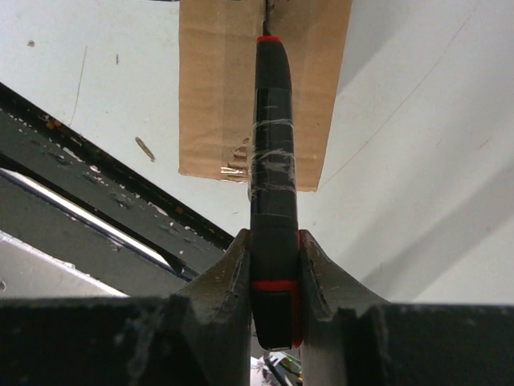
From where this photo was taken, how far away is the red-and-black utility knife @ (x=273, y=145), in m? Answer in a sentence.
The z-distance from the camera to the red-and-black utility knife @ (x=273, y=145) is 0.135 m.
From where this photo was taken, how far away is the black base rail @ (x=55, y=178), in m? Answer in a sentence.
The z-distance from the camera to the black base rail @ (x=55, y=178) is 0.342 m.
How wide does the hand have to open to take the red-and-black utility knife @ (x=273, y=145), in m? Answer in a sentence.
For the red-and-black utility knife @ (x=273, y=145), the width is 0.017 m.
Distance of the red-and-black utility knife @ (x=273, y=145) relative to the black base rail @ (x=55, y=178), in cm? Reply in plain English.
Straight-line distance, the black base rail @ (x=55, y=178) to the red-and-black utility knife @ (x=273, y=145): 30.2 cm.
